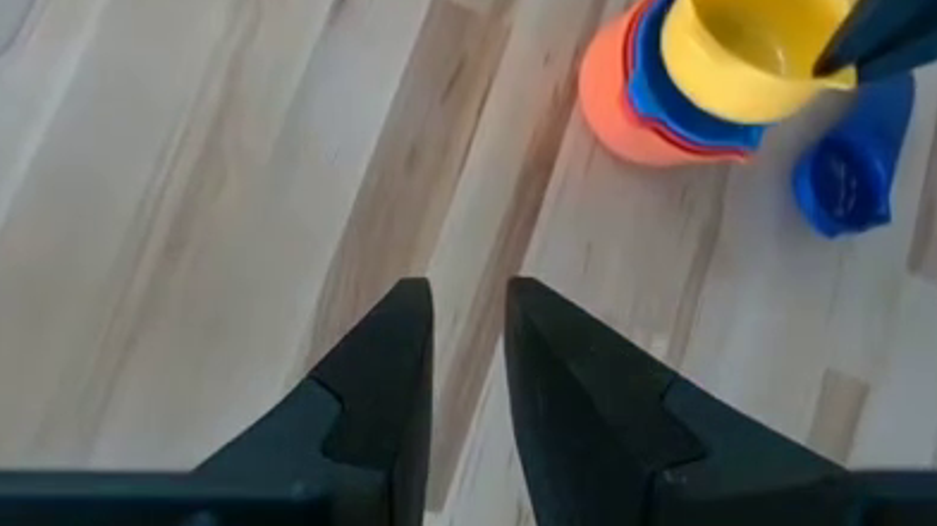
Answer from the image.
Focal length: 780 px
> What is the lateral distance, with direction, from the gripper tips to the yellow cup seen at (754, 34)?
My estimate is 5.3 inches right.
> Is the yellow cup seen at (754, 34) still farther away than 20 inches along the line the tool tip is pointing? (yes/no)
No
